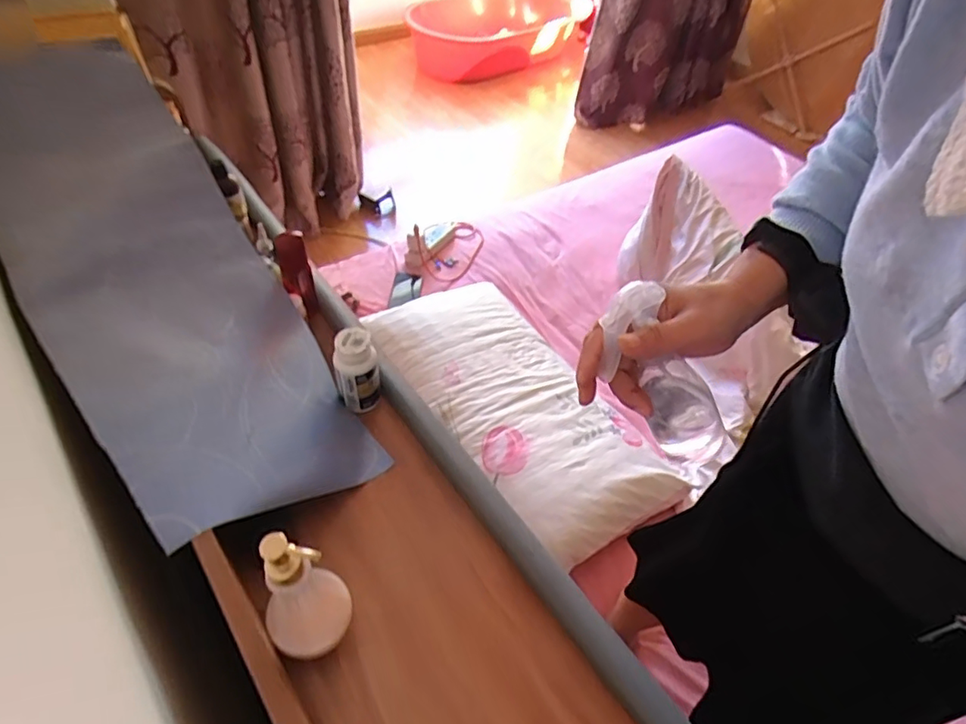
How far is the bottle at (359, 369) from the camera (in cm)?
68.2
